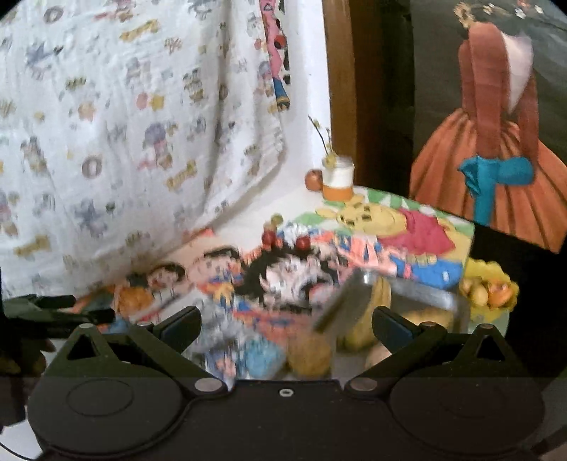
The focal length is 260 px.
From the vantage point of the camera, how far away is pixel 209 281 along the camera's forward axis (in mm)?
439

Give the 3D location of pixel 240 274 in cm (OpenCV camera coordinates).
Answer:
(-8.0, 5.2, 45.6)

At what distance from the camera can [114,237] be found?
0.387 meters

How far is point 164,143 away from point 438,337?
46.3cm

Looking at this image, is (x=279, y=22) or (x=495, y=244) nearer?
(x=279, y=22)

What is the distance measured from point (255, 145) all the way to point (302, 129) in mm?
204

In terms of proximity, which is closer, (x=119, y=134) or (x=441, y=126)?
(x=119, y=134)

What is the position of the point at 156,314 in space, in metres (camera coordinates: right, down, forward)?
(-0.209, 0.111, 0.380)

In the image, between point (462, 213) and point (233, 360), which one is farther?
point (462, 213)

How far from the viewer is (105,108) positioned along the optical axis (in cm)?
29.7

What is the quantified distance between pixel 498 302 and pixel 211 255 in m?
0.711

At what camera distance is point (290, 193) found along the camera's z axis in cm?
72.7

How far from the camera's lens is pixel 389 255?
440 mm

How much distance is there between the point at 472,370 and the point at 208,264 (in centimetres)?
47.8

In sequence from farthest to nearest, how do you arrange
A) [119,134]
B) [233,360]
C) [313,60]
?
1. [313,60]
2. [119,134]
3. [233,360]

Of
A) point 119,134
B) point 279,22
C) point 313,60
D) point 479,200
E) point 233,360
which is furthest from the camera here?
point 479,200

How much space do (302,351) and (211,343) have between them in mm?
138

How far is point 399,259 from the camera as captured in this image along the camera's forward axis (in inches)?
16.81

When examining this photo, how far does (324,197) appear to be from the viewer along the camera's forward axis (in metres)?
0.680

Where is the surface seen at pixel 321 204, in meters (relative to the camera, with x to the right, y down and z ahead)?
(0.088, -0.101, 0.659)

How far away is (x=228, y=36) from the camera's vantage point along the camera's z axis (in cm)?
40.7

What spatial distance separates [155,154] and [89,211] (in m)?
0.148

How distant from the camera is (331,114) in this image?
644 millimetres
